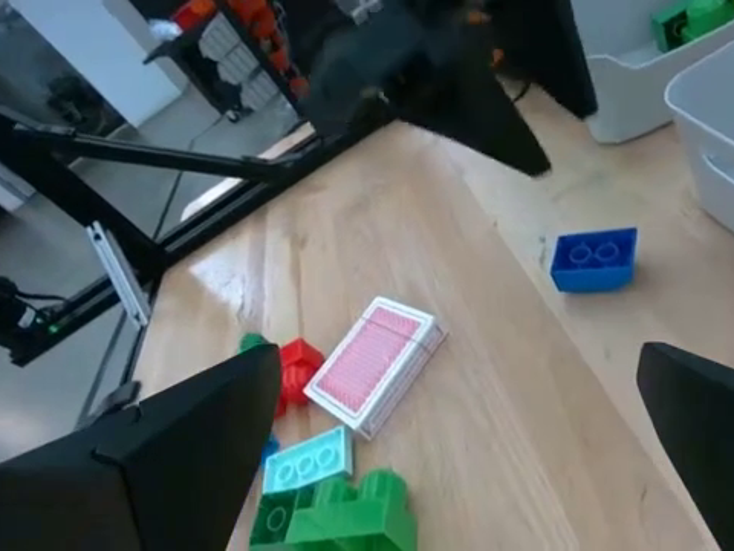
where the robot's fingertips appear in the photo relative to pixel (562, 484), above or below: above
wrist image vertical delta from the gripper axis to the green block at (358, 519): 15 cm down
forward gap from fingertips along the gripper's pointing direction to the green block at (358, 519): 9 cm
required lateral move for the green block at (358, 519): left
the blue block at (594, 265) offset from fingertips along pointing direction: 19 cm
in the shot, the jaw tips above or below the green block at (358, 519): above
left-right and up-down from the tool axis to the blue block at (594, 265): 10 cm right and 4 cm down
